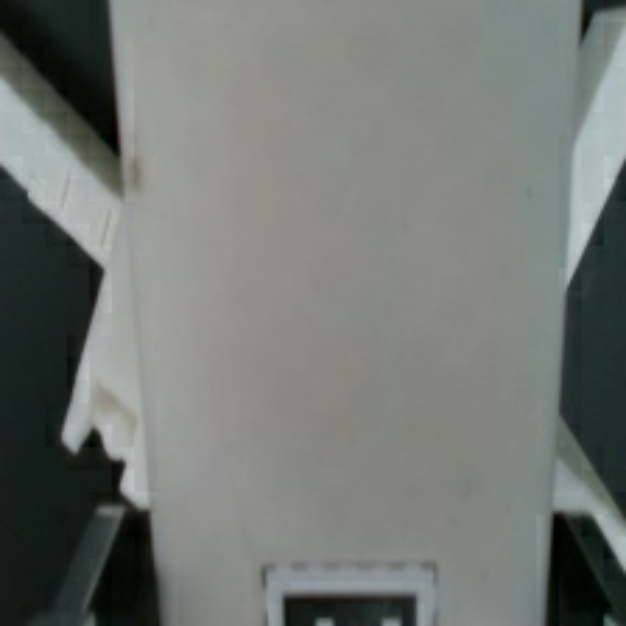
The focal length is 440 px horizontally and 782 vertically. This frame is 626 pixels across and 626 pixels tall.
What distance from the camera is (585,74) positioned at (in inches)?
7.81

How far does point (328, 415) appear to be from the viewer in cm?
6.8

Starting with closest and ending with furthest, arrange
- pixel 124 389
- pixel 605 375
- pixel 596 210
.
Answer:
pixel 124 389, pixel 596 210, pixel 605 375

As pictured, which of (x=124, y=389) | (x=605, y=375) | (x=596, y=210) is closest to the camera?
(x=124, y=389)

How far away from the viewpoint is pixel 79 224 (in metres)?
0.204

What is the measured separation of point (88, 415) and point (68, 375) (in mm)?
174

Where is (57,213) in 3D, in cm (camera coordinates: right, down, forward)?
(-11.9, -2.4, 20.4)

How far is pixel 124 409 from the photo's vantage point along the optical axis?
0.327 feet

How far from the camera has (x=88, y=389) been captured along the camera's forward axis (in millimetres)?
98

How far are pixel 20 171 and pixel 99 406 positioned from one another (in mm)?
143

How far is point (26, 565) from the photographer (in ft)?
0.885

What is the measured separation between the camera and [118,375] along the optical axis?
0.320ft

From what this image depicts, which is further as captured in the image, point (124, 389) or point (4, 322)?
point (4, 322)

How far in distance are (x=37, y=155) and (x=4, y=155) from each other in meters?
0.016

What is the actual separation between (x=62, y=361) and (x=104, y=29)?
10.6cm

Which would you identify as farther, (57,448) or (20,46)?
(57,448)

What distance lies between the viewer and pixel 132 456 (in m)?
0.101

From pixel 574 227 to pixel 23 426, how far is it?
29.5 cm

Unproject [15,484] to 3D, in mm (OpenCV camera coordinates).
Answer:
(-179, 59, 261)

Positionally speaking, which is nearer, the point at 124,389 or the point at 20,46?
the point at 124,389

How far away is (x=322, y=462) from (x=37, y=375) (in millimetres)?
241

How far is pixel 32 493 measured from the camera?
262mm

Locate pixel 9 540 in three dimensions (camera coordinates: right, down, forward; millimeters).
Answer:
(-187, 80, 268)
